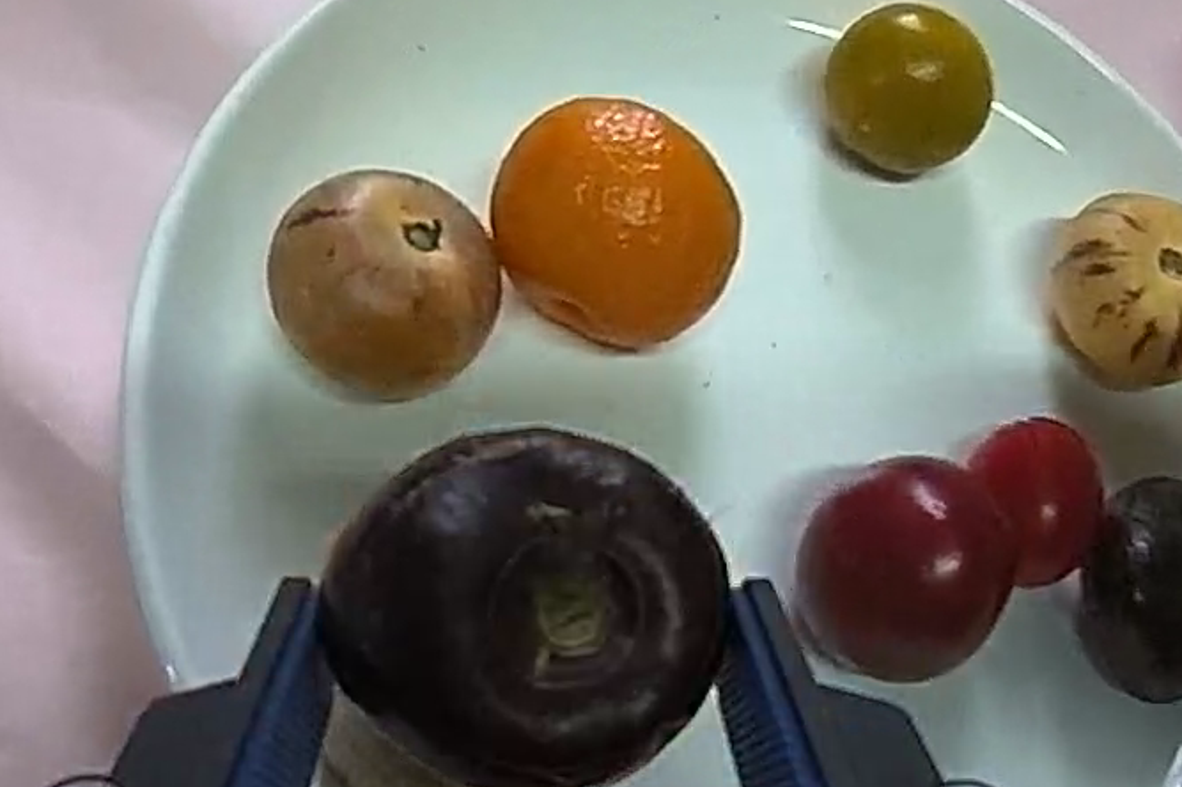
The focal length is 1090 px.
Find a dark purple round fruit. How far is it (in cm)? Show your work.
Location: (527, 633)
Opposite edges: (391, 750), (665, 476)
Size in the image = √((665 - 391)² + (750 - 476)²) = 387 px
Real size ≈ 4.2 cm
Distance from the camera = focal length · real size / size in the image = 1090 · 4.2 / 387 = 11.8 cm
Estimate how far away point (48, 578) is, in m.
0.177
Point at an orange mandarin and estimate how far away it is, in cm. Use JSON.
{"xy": [615, 218], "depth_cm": 18.4}
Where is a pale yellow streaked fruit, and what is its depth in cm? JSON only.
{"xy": [1143, 284], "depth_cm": 20.9}
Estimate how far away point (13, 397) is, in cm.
19.0
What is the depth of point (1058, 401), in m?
0.226
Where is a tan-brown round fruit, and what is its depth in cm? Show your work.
Location: (385, 284)
Opposite edges: (308, 189), (460, 374)
Size in the image = √((460 - 308)² + (374 - 189)²) = 239 px
Real size ≈ 4.1 cm
Distance from the camera = focal length · real size / size in the image = 1090 · 4.1 / 239 = 18.7 cm
